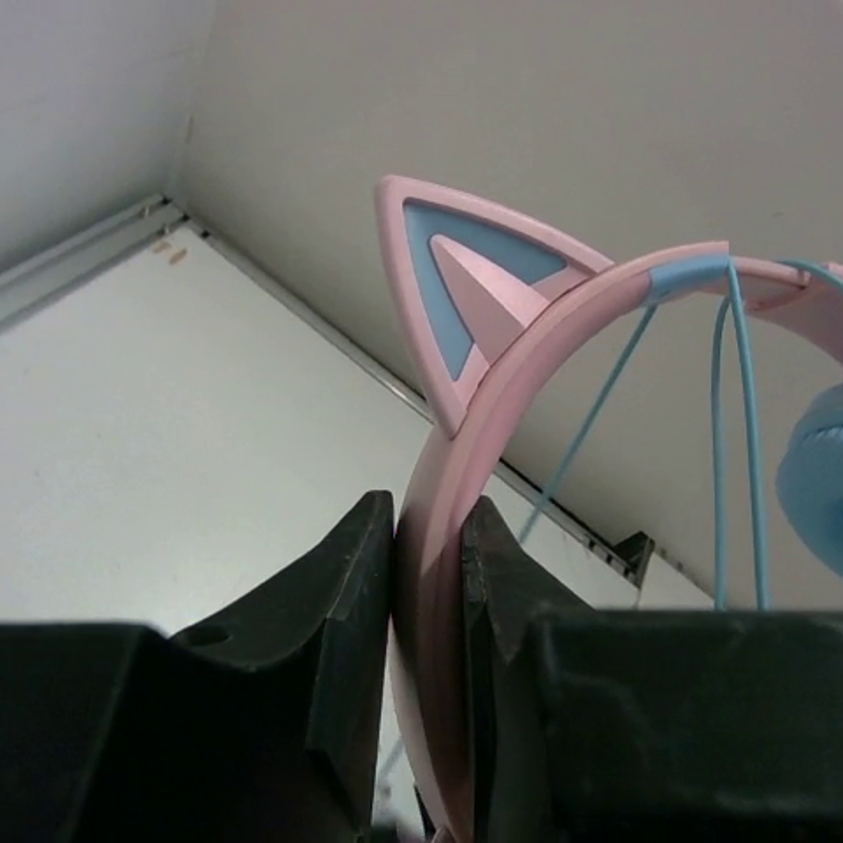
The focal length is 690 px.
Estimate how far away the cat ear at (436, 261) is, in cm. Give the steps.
Physical size ≈ 3.7 cm
Edges: (377, 206), (518, 337)
Size in pixels = √((518 − 377)² + (337 − 206)²) = 192 px
Distance from the camera = focal length × physical size ÷ size in pixels = 690 × 3.7 ÷ 192 = 13.3 cm
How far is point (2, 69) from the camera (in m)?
0.509
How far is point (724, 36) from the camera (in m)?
0.530
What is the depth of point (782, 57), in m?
0.520
